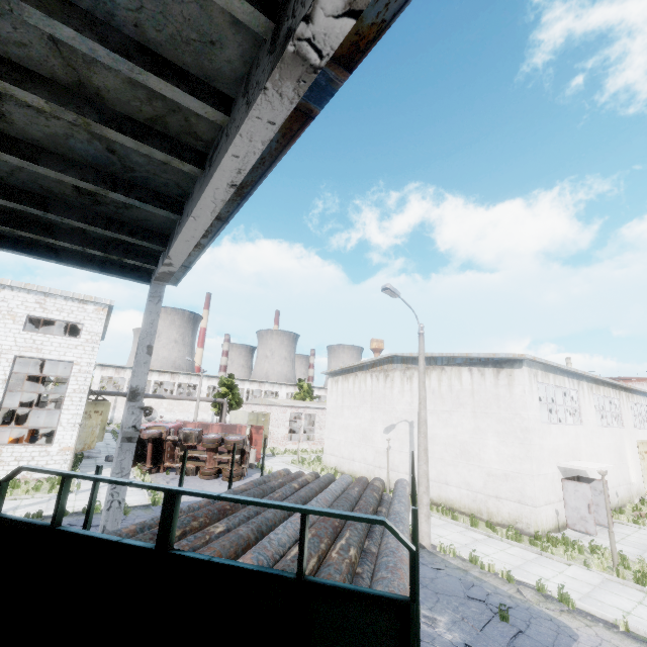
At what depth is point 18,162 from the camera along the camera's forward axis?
439cm

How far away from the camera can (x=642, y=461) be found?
24562mm

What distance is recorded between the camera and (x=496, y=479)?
631 inches

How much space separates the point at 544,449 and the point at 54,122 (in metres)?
20.4

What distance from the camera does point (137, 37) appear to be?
126 inches

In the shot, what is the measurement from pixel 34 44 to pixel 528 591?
15.5 metres

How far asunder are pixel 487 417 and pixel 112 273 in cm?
1757

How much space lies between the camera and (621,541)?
14641 mm

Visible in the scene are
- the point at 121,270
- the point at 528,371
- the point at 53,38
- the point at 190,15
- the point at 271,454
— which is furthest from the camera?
the point at 271,454

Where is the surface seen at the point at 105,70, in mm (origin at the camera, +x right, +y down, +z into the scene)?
(-2364, -2747, 3510)

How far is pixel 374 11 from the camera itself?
252 centimetres

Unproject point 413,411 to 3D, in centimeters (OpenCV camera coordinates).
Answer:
(583, 570, 2083)

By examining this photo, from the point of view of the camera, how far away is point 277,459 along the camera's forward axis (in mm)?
30797

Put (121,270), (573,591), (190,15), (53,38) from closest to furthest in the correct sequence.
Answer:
1. (190,15)
2. (53,38)
3. (121,270)
4. (573,591)

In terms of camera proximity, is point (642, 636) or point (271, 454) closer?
point (642, 636)

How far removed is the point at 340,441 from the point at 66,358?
20003mm

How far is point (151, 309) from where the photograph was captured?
7535mm

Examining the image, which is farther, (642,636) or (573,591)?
(573,591)

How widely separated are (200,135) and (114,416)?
63955 millimetres

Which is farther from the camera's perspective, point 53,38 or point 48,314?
point 48,314

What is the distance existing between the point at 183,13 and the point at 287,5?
1117 millimetres

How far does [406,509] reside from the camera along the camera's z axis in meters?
4.93

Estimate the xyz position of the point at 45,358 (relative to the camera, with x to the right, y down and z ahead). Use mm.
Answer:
(-17304, 2175, 20172)
